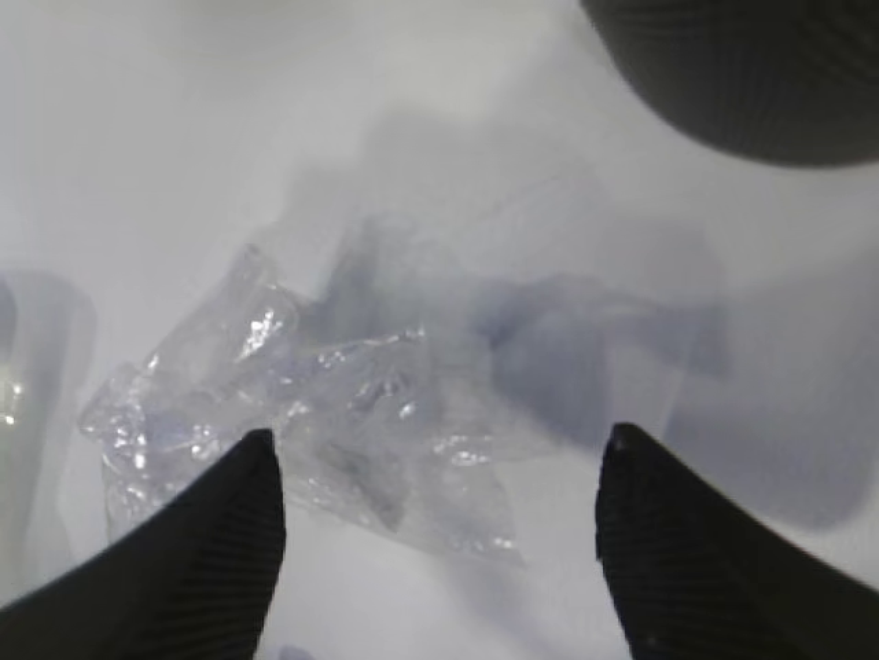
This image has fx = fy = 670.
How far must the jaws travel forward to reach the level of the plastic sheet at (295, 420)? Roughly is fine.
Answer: approx. 35 mm
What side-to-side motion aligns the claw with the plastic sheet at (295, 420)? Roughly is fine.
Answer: 32 mm to the left
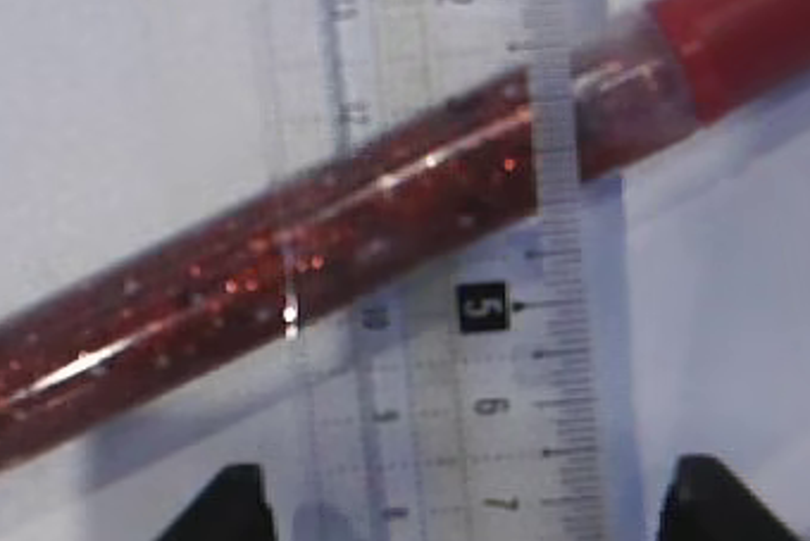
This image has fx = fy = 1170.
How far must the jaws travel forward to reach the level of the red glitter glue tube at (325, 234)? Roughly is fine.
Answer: approx. 11 mm
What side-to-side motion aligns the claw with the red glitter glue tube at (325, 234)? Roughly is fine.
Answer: 14 mm to the left
